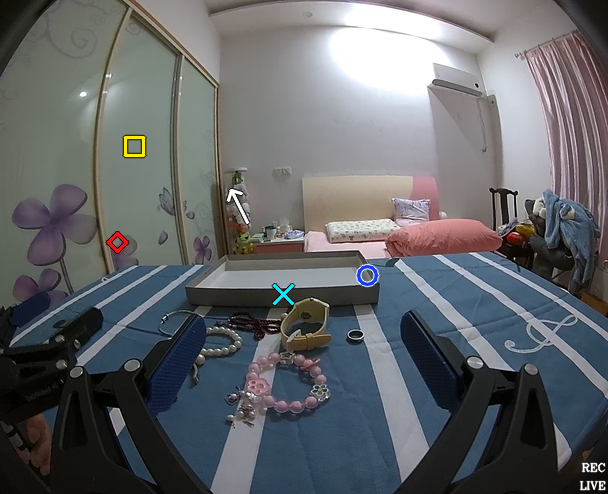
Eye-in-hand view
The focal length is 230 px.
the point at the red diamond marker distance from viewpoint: 937mm
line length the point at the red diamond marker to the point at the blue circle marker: 1203mm
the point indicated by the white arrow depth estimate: 2198mm
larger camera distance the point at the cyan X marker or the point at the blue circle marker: The point at the blue circle marker
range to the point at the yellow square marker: 1017mm
